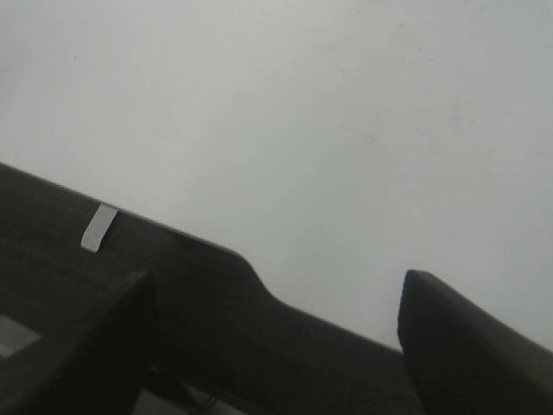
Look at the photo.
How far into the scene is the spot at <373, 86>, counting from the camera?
409 mm
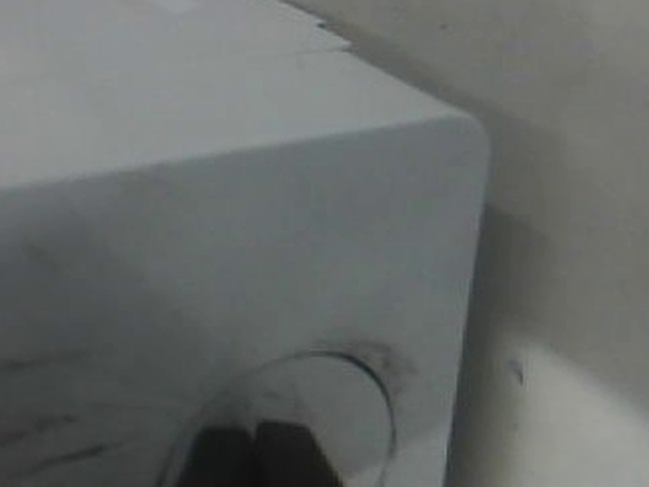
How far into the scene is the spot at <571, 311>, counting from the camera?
145 mm
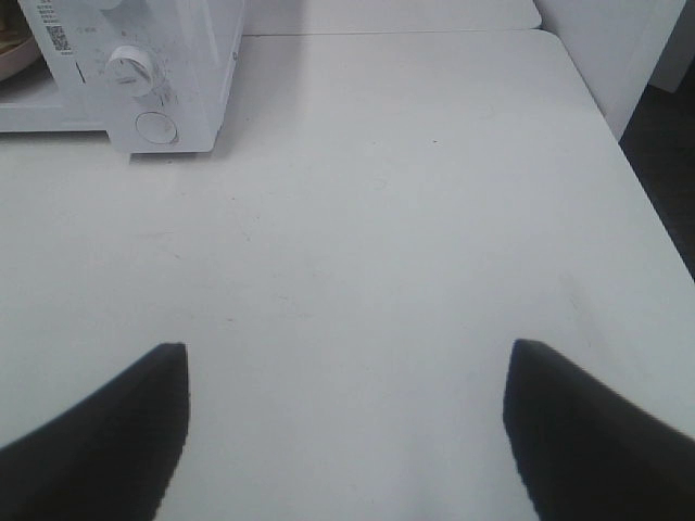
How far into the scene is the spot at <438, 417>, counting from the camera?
363 mm
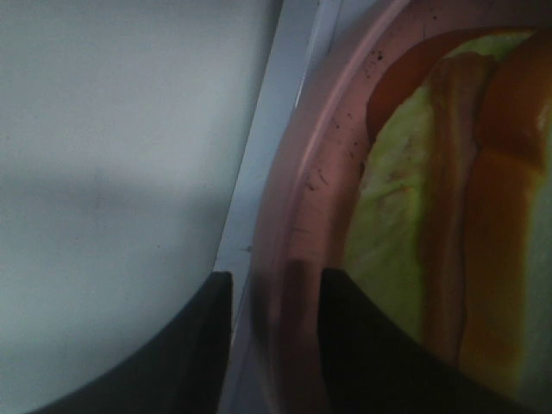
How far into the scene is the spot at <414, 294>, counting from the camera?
143 mm
